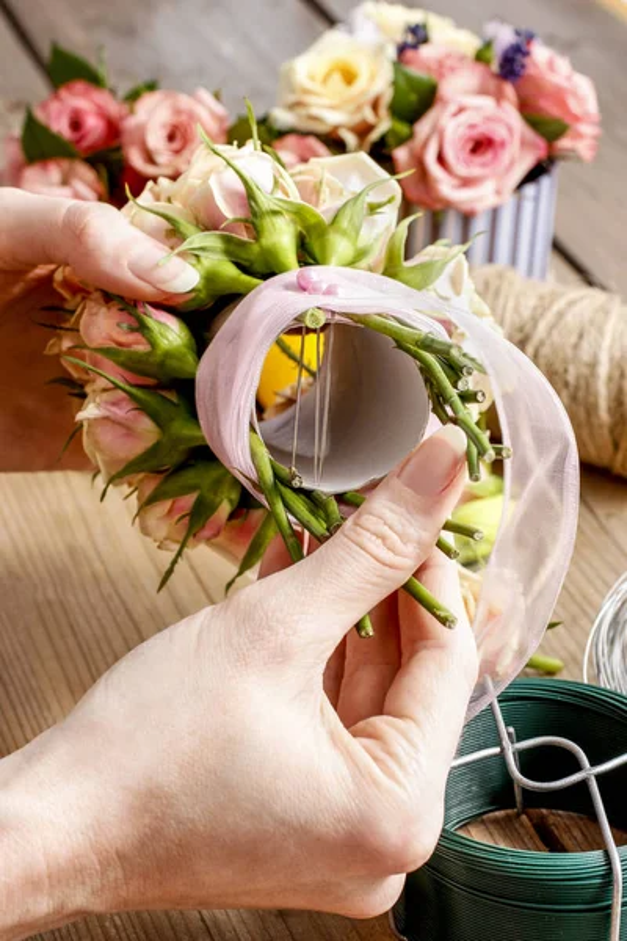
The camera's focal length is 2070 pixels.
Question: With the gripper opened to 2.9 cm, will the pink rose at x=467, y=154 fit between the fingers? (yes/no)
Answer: no

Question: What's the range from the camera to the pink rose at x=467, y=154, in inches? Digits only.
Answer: 28.3

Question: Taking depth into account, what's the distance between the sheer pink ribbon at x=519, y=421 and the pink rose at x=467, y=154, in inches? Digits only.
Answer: 10.6

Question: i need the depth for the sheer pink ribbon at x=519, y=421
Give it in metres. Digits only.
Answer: 0.469

